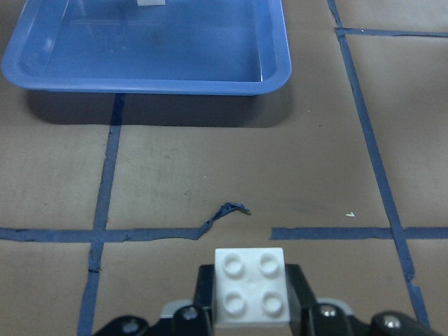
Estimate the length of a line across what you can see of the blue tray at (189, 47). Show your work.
Physical span ≈ 26.1 cm
Edge pixels: (8, 47), (288, 47)
Apparent span = 288 - 8 = 280 px
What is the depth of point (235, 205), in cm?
26.9
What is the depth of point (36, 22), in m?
0.32
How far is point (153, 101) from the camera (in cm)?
31.7
